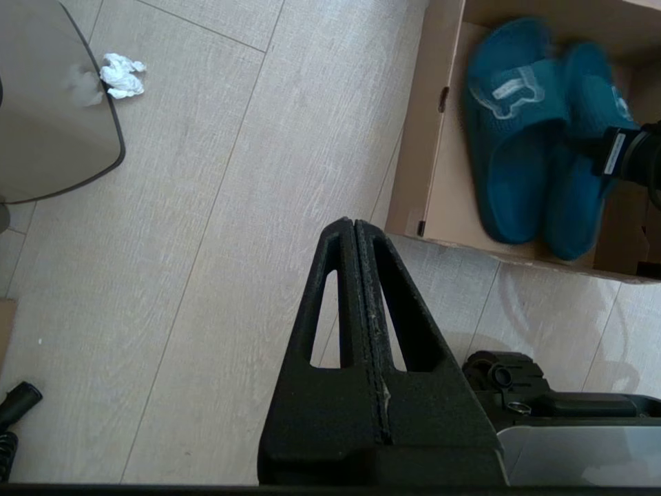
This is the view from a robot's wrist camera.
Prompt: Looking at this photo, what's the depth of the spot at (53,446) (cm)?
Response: 59.2 cm

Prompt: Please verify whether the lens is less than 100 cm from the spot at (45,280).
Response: yes

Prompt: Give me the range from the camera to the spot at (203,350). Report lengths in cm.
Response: 62.2 cm

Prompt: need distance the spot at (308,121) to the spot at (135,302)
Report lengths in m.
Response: 0.343 m

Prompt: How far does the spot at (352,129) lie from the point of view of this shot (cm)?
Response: 63.8 cm

